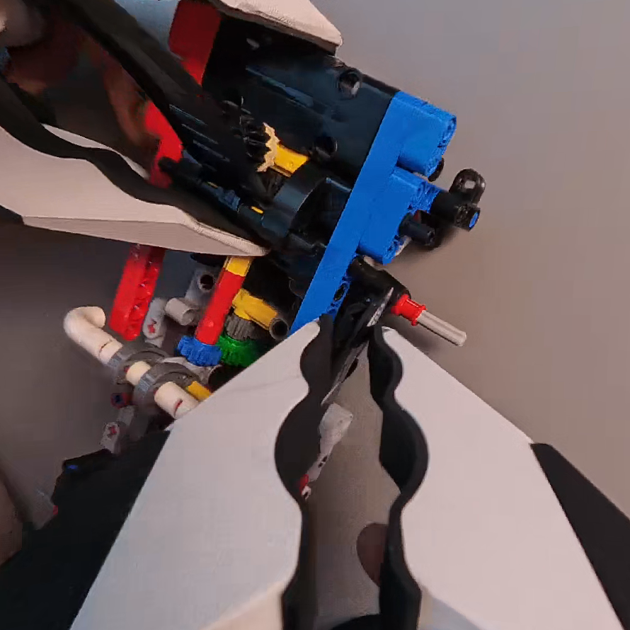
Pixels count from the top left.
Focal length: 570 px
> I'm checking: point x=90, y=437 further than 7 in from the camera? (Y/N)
Y.
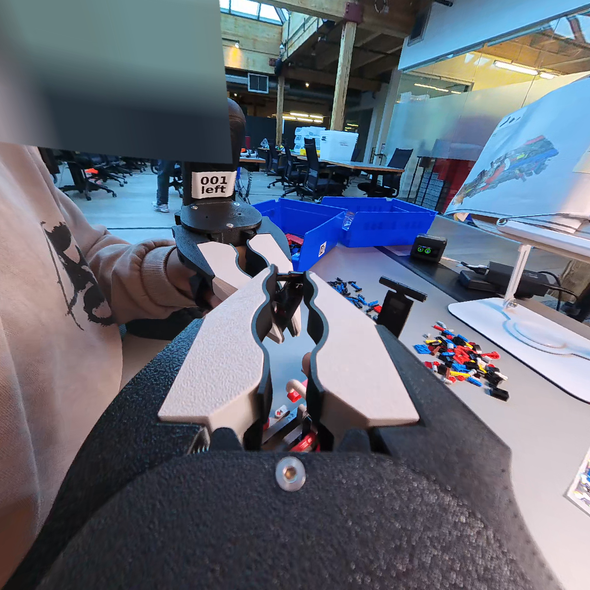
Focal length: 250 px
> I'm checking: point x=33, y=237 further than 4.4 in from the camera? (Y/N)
Y.
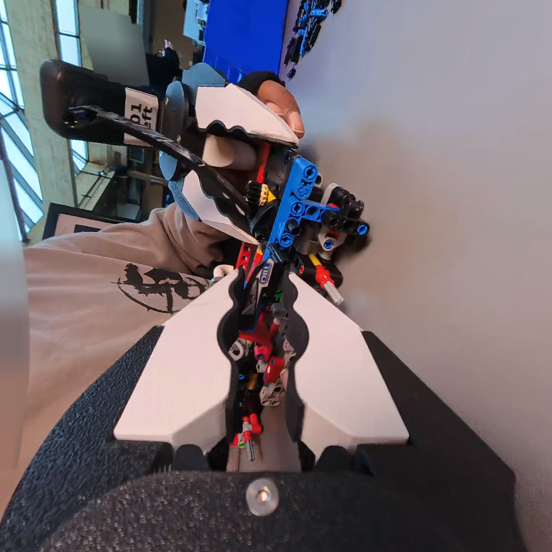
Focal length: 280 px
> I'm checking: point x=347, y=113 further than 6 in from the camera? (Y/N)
Y.
